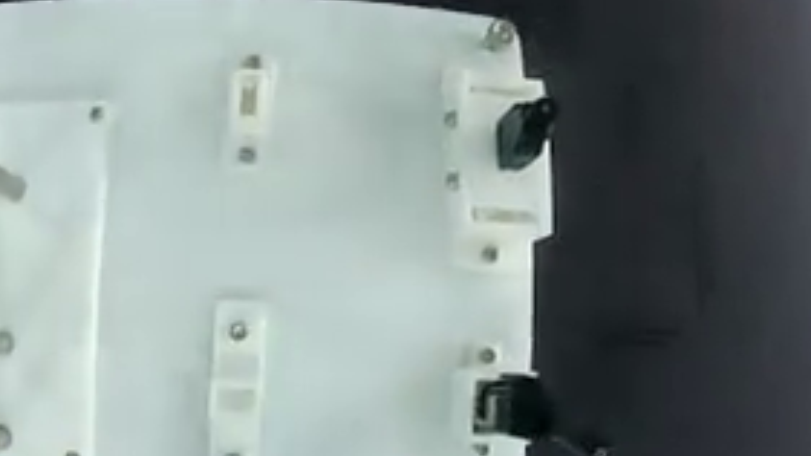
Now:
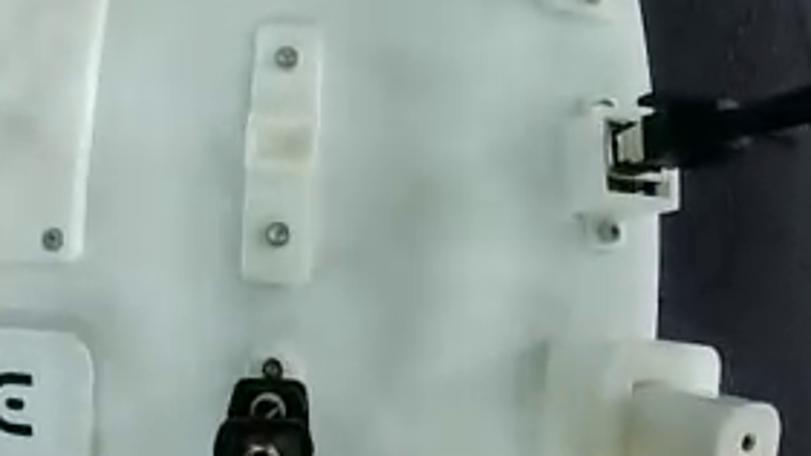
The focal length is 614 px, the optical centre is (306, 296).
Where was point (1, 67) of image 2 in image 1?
[21, 321]
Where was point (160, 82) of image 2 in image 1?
[145, 340]
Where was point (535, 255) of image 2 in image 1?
out of view
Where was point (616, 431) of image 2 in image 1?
out of view
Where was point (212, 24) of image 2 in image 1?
[183, 293]
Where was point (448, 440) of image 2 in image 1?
out of view
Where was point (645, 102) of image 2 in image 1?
[505, 378]
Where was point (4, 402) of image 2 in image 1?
out of view
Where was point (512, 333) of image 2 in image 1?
out of view
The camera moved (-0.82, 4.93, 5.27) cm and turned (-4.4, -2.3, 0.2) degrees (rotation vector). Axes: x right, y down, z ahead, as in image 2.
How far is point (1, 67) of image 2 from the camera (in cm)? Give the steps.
In image 1: (21, 321)
Lens distortion: too large to triangulate
Estimated depth ~ 12.7 cm
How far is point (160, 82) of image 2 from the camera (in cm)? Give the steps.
In image 1: (145, 340)
Lens distortion: too large to triangulate
Estimated depth ~ 13.3 cm
